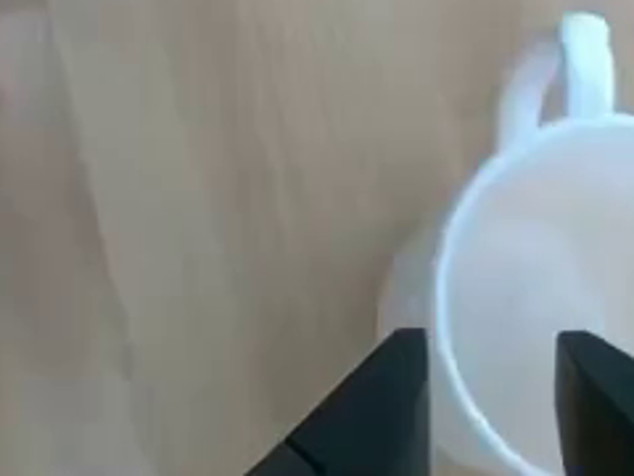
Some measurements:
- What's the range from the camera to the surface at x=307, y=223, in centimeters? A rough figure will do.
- 42 centimeters from the camera.
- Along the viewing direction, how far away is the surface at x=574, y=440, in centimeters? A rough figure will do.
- 10 centimeters from the camera.
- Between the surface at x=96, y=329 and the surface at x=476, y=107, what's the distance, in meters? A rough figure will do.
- Around 0.22 meters.
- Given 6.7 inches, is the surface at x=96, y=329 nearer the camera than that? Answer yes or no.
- No
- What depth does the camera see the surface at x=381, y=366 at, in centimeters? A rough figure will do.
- That's 9 centimeters.
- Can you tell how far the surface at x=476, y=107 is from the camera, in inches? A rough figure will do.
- Depth: 18 inches.
